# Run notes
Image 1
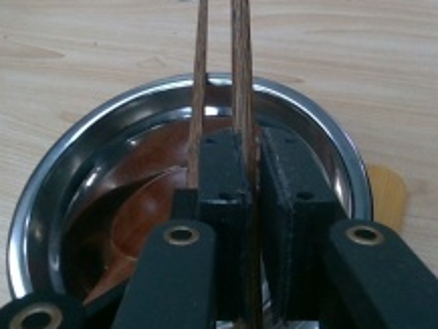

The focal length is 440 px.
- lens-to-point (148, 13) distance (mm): 333
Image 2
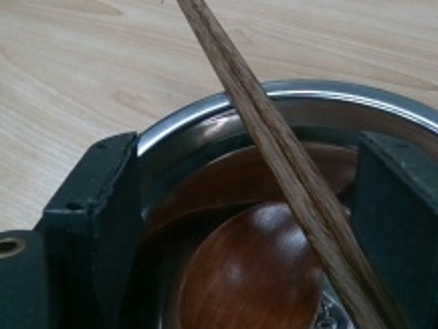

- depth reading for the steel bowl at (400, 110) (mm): 131
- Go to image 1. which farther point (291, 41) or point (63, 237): point (291, 41)
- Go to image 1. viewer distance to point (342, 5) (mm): 302
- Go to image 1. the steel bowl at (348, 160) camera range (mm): 163
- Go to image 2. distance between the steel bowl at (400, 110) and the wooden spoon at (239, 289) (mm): 73
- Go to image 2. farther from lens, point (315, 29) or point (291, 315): point (315, 29)
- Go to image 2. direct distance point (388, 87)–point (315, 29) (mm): 51
